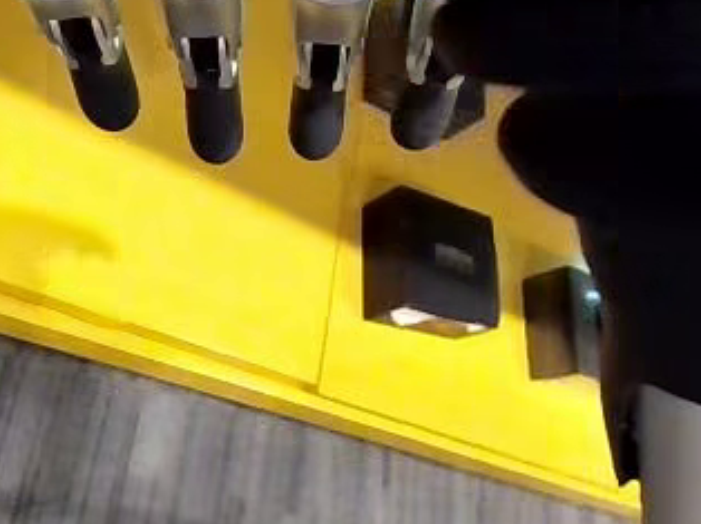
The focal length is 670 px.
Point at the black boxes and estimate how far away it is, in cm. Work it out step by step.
Pixel: (431, 262)
Edges: (430, 195), (430, 331)
Apparent span = 331 − 195 = 136 px
True span ≈ 12.7 cm
Distance = focal length × true span / apparent span = 670 × 12.7 / 136 = 62.6 cm
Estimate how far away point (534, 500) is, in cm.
87.4
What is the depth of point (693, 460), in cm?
9.3
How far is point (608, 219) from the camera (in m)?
0.07
